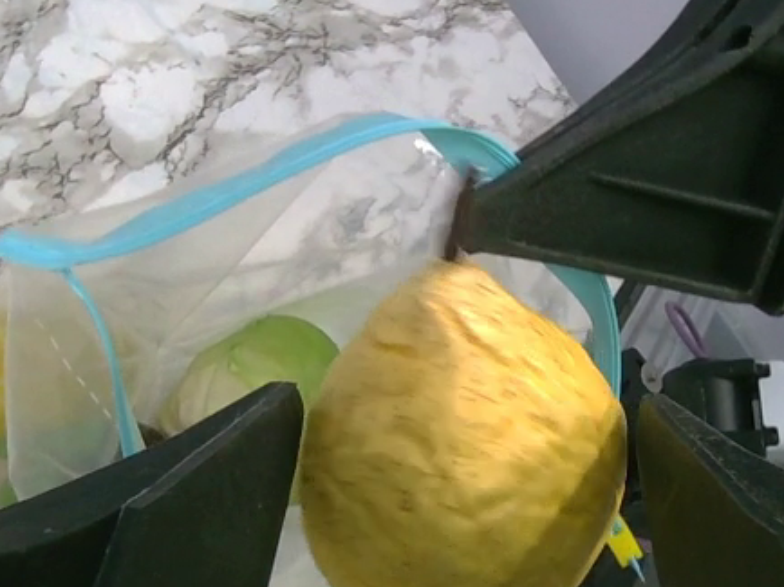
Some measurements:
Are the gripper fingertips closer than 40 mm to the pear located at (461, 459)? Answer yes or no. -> Yes
